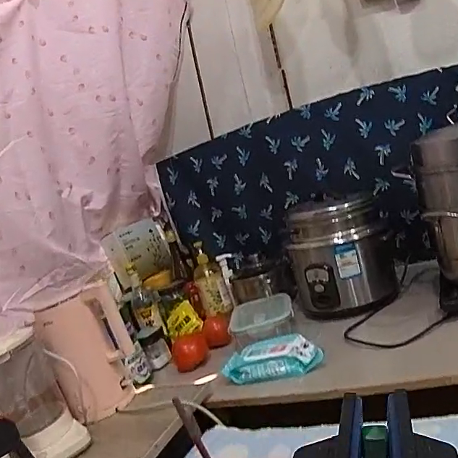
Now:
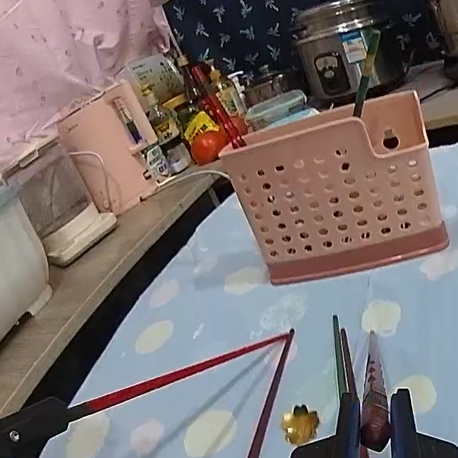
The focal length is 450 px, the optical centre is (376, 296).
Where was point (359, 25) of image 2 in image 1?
[355, 236]
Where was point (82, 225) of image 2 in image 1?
[55, 434]
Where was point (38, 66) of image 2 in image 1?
[20, 229]
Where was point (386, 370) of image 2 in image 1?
out of view
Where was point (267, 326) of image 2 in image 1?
out of view
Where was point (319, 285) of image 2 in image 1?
out of view
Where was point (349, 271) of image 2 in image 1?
out of view
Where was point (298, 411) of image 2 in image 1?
out of view
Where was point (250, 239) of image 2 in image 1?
out of view
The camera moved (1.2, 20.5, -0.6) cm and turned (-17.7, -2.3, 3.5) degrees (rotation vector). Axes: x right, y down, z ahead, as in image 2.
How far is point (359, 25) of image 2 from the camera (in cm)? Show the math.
In image 1: (355, 236)
Lens distortion: too large to triangulate
Estimated depth ≈ 91.0 cm
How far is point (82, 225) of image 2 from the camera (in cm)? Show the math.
In image 1: (55, 434)
Lens distortion: too large to triangulate
Estimated depth ≈ 68.2 cm
